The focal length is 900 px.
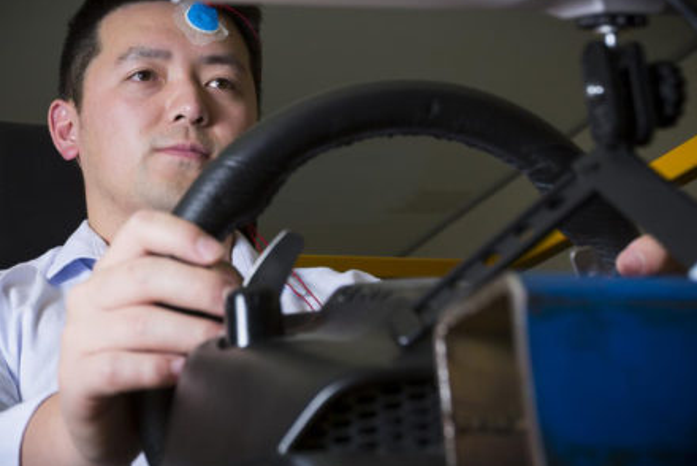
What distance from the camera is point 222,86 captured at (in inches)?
47.8

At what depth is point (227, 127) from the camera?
46.1 inches

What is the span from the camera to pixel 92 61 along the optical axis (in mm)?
1287

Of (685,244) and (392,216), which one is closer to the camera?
(685,244)

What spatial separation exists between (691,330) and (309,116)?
218 millimetres

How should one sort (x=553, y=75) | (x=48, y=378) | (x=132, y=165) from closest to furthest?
(x=48, y=378) < (x=132, y=165) < (x=553, y=75)

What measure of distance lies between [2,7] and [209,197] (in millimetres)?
4234

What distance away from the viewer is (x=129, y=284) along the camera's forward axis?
43 centimetres

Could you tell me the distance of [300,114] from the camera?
15.8 inches

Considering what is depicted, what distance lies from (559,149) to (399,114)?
0.09 metres

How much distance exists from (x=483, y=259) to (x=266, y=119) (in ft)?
0.44

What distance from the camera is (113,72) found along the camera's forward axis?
1202 mm

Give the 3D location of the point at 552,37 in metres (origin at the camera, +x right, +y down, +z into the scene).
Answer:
(1.02, -0.98, 4.54)

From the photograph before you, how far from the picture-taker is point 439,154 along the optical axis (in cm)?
600

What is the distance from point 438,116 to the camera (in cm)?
42

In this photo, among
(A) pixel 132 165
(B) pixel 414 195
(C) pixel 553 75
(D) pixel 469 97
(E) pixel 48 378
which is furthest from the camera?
(B) pixel 414 195

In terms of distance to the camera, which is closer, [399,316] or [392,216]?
[399,316]

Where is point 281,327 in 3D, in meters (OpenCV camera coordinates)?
(-0.03, 0.04, 0.34)

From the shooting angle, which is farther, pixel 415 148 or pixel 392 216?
pixel 392 216

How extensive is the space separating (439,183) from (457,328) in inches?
253

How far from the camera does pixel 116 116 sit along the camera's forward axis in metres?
1.17

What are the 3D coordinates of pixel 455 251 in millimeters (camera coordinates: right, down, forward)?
(885, 150, 7489)

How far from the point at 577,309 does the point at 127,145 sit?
3.36ft
